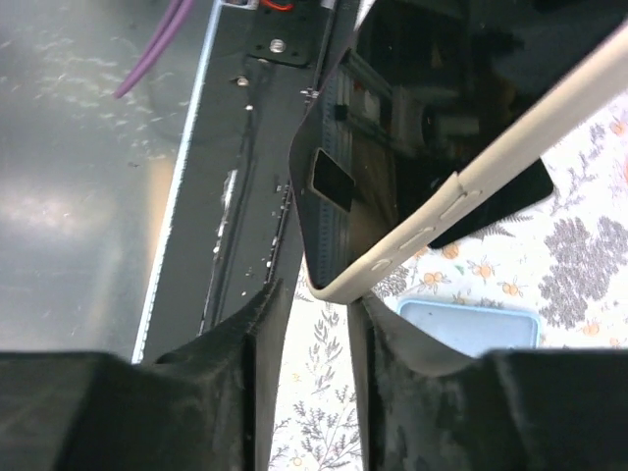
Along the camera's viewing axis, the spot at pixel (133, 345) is 17.0 in out.
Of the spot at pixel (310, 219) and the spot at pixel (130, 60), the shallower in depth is the spot at pixel (310, 219).
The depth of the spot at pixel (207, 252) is 16.8 in.
